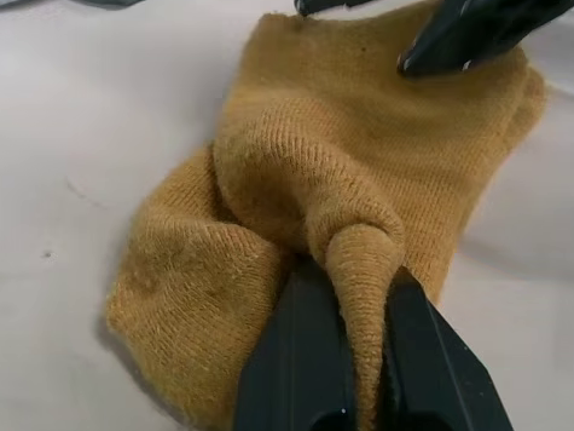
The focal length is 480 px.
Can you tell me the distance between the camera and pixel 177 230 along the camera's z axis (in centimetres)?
10.2

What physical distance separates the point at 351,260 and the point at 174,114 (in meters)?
0.106

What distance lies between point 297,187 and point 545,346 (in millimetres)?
63

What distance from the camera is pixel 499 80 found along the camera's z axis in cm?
13.5

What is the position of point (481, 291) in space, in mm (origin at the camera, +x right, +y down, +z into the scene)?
(44, 17, 106)

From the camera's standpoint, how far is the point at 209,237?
0.097 metres

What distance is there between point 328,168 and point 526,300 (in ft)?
0.183

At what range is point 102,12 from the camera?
0.736 feet

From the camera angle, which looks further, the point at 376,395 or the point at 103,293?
the point at 103,293

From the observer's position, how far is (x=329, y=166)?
9.6cm

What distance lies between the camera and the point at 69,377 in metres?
0.094

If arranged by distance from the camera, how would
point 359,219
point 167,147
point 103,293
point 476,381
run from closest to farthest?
point 476,381
point 359,219
point 103,293
point 167,147

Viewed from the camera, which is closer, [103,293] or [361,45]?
[103,293]

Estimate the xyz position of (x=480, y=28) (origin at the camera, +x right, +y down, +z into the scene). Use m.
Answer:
(0.047, -0.045, 0.115)

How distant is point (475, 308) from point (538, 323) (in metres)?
0.015

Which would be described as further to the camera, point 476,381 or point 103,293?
point 103,293

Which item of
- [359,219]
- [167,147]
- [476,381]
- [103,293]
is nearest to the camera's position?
[476,381]

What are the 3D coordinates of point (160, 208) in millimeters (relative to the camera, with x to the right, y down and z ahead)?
(-29, -1, 113)

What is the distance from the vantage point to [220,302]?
9.4 centimetres

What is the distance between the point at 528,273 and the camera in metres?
0.112

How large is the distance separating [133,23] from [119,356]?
0.559 ft

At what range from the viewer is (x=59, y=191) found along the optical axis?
0.135 m
